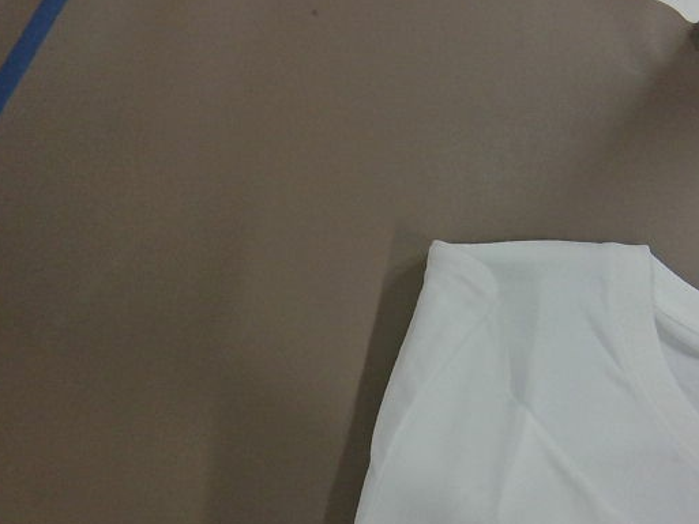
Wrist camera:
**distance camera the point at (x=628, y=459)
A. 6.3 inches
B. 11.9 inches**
B

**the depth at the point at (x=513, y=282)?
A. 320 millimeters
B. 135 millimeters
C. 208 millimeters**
A

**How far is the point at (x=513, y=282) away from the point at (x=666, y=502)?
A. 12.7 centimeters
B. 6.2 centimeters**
A

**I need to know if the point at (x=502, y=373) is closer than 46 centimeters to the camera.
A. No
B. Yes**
B

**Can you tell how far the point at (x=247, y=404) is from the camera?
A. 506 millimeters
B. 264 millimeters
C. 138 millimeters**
B

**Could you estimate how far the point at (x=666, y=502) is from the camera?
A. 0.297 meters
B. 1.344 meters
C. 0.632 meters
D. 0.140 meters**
A

